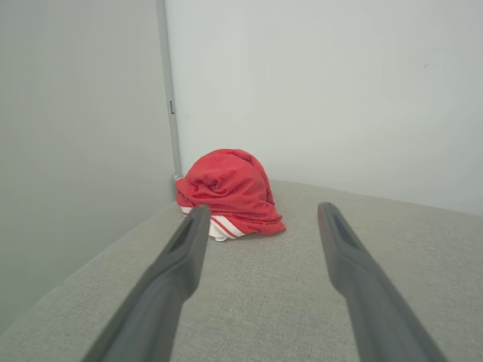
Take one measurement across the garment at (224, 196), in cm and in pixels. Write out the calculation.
Real size ≈ 12.6 cm
Opposite edges: (208, 153), (239, 236)
Apparent size = √((239 − 208)² + (236 − 153)²) = 89 px
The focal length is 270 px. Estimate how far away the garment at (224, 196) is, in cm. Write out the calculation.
Depth = focal length × real size ÷ apparent size = 270 × 12.6 ÷ 89 = 38.2 cm
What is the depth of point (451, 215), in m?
0.449
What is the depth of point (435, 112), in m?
0.607
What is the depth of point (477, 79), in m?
0.561
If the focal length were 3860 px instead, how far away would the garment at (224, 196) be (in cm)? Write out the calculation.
Depth = focal length × real size ÷ apparent size = 3860 × 12.6 ÷ 89 = 546.5 cm
